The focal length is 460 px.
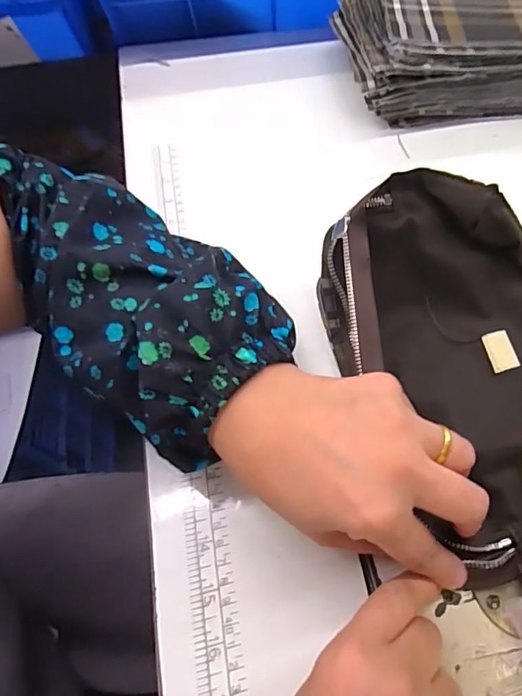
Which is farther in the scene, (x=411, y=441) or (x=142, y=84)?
(x=142, y=84)

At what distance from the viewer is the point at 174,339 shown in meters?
0.230

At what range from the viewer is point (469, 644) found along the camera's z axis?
0.213 meters

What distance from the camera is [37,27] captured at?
0.526 m

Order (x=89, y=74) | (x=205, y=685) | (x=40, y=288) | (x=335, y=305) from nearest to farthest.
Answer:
(x=205, y=685) < (x=40, y=288) < (x=335, y=305) < (x=89, y=74)

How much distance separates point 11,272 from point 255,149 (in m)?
0.333

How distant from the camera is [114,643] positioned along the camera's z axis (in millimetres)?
368

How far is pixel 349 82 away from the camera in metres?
0.494

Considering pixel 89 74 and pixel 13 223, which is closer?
pixel 13 223

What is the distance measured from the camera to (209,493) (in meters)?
0.282

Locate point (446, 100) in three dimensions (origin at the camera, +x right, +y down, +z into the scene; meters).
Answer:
(0.181, -0.234, 0.423)

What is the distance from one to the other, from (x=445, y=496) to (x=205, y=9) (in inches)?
21.55

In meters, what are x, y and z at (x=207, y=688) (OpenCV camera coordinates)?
(-0.023, 0.169, 0.229)

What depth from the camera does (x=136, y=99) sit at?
495mm

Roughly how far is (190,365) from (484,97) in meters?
0.400

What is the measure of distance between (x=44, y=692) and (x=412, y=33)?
24.32 inches

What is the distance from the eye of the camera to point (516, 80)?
414mm

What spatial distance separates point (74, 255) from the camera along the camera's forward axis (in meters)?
0.279

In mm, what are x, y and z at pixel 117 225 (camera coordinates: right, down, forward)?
(-77, -70, 300)

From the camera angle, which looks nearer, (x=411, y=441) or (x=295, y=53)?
(x=411, y=441)

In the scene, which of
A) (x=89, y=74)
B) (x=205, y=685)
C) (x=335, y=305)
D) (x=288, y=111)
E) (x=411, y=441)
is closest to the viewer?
(x=411, y=441)

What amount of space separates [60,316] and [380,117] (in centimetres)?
33.9

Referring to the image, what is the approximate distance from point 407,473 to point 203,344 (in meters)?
0.115
